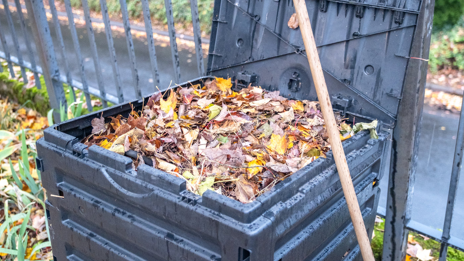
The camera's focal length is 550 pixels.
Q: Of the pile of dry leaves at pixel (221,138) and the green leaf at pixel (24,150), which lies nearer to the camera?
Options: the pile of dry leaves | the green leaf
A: the pile of dry leaves
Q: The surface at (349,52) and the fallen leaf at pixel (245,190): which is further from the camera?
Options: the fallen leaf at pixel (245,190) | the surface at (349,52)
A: the surface at (349,52)
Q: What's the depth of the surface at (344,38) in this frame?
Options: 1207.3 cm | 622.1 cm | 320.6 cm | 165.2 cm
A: 165.2 cm
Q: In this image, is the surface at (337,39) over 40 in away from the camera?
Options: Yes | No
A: Yes
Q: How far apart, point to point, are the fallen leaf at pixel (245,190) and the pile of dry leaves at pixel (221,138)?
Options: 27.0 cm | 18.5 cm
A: 27.0 cm
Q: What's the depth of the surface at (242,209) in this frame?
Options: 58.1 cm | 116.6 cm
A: 116.6 cm
